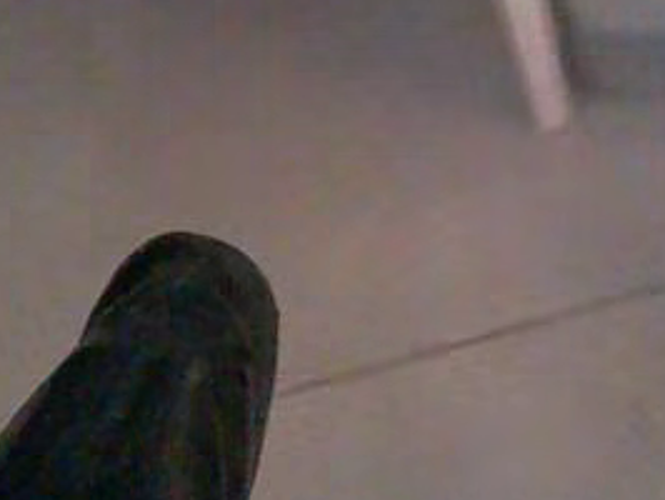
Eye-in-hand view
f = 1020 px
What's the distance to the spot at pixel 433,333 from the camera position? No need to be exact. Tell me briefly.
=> The range from the camera to the spot at pixel 433,333 is 55 cm.
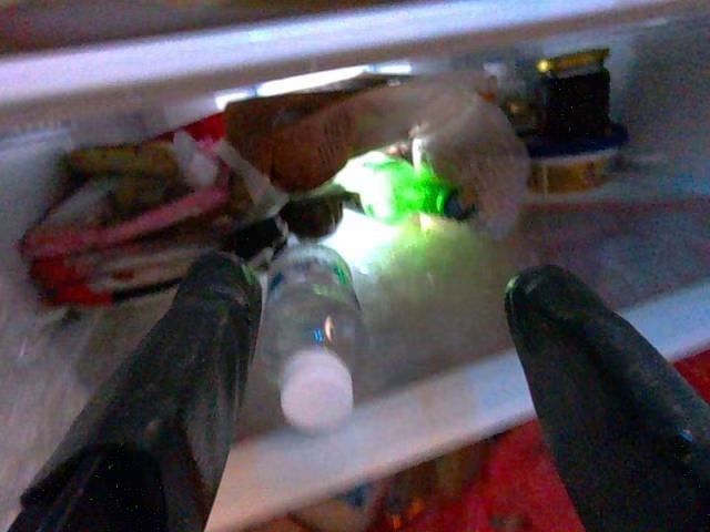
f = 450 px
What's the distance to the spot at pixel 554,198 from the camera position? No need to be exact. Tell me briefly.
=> The range from the camera to the spot at pixel 554,198 is 44 cm.
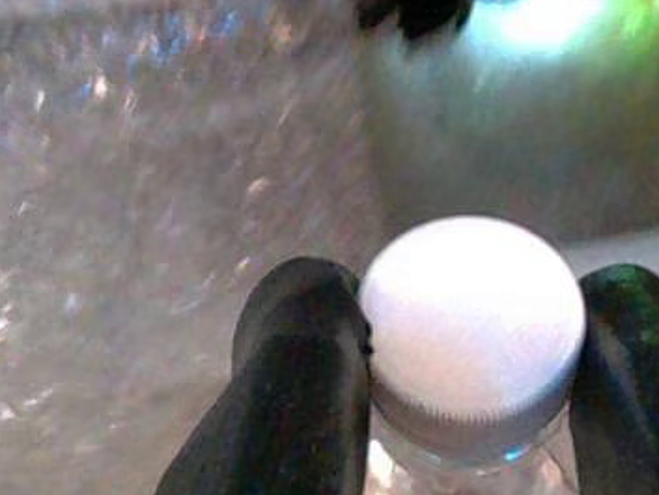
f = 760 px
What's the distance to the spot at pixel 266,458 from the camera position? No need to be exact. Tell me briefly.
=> The range from the camera to the spot at pixel 266,458 is 6 cm.
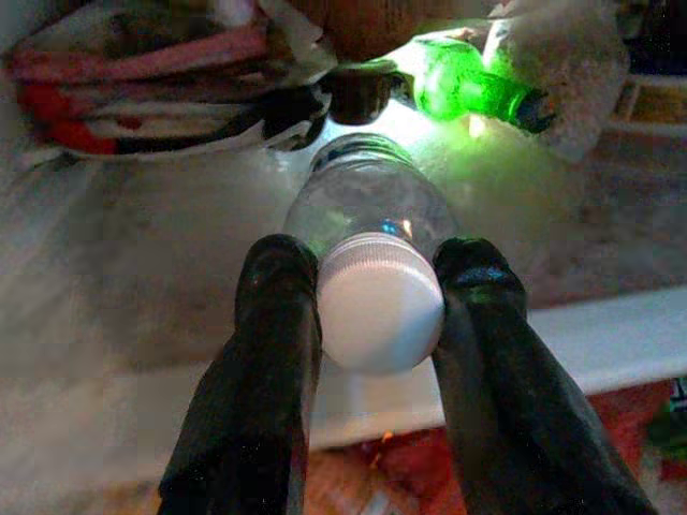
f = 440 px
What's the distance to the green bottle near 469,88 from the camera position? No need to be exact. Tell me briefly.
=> The range from the camera to the green bottle near 469,88 is 35 cm.
